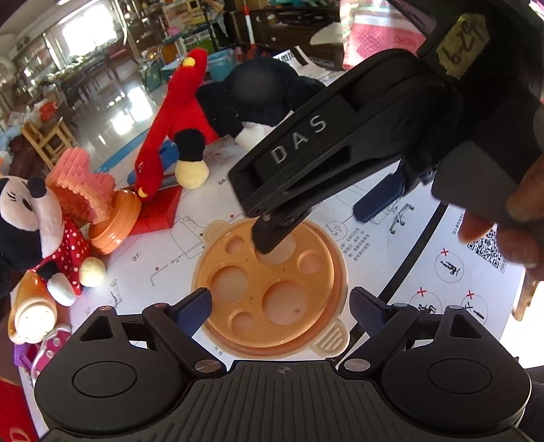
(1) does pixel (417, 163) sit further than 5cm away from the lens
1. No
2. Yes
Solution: 2. Yes
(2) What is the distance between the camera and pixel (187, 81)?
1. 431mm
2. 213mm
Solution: 2. 213mm
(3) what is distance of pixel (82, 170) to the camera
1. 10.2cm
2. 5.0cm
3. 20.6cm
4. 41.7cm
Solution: 3. 20.6cm
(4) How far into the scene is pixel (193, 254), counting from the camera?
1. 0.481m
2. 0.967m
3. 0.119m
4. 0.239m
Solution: 4. 0.239m
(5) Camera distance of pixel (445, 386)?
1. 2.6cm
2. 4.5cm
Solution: 2. 4.5cm
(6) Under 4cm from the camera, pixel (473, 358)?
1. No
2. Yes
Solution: 1. No
